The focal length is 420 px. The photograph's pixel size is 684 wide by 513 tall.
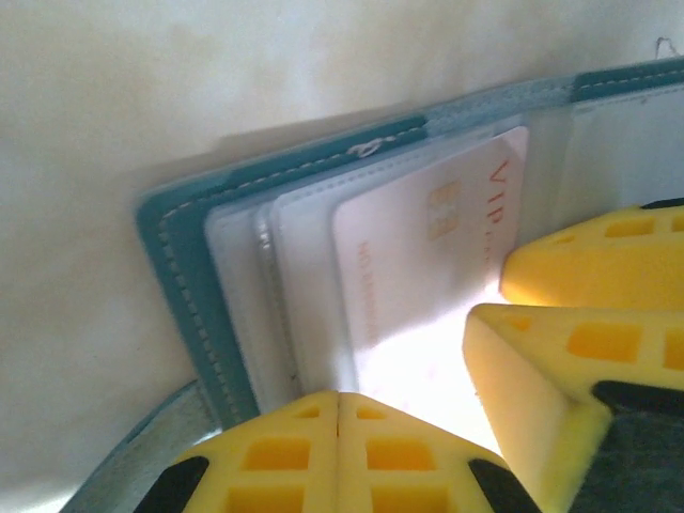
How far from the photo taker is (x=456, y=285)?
10.3 centimetres

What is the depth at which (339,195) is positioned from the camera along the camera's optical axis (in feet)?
0.254

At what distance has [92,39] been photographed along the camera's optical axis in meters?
0.056

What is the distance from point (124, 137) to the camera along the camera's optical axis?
0.062 metres

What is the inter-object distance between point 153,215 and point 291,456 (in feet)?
0.156

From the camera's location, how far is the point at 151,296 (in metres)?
0.075

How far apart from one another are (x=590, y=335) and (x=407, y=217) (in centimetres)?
3.9

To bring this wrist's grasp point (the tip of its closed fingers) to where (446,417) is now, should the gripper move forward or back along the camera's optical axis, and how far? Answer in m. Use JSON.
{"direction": "forward", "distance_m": 0.028}

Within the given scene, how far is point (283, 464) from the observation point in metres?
0.074

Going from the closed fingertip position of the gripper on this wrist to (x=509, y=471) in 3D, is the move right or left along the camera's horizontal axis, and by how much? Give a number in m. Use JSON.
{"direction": "right", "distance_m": 0.025}

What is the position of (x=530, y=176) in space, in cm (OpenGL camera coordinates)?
(4.8, 2.1, -10.3)

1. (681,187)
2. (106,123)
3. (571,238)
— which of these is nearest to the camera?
(106,123)

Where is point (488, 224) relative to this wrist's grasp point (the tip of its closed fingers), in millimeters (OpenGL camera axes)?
(36, 43, -8)

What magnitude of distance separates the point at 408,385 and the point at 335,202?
55 mm

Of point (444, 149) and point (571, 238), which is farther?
point (571, 238)

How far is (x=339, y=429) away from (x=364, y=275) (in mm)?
30

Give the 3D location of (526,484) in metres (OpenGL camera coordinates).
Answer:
(0.034, -0.040, -0.074)

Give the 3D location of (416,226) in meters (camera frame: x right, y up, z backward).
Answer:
(0.017, 0.007, -0.089)

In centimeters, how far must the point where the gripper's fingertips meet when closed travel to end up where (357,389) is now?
0.8

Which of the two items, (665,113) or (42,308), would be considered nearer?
(42,308)

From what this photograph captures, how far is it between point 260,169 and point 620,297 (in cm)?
8.7

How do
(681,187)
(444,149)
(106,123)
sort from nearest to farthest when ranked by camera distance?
1. (106,123)
2. (444,149)
3. (681,187)

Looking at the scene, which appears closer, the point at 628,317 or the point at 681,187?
the point at 628,317

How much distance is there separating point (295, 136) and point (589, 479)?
7.1 cm

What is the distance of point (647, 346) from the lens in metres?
0.062

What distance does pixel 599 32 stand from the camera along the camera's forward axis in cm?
10.4

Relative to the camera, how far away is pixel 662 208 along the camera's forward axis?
0.343ft
